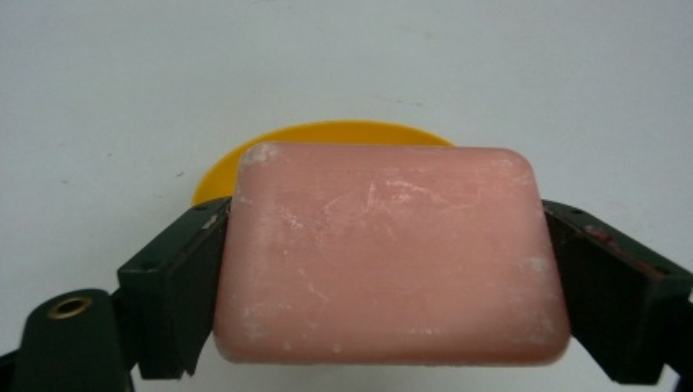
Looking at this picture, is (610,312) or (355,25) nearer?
(610,312)

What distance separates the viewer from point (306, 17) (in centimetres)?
27.2

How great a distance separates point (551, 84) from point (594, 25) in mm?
94

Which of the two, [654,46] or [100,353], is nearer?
[100,353]

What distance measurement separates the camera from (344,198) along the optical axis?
80mm

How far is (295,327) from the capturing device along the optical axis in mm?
70

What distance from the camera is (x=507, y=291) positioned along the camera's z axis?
7.4 cm

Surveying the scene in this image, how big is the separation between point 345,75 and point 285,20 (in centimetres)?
7.0

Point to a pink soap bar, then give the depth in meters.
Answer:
[391, 252], 0.076 meters

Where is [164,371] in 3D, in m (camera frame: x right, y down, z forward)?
(-0.033, 0.033, 0.065)

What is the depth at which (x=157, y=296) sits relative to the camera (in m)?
0.061

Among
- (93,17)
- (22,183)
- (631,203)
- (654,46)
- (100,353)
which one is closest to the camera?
(100,353)

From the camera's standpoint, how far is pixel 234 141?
0.716 feet

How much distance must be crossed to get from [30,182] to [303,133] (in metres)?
0.161

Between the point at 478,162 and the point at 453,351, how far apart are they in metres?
0.043

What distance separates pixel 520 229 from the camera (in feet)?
0.258

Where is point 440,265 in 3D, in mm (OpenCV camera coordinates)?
(20, 15, 75)

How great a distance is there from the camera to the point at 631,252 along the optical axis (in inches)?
2.60
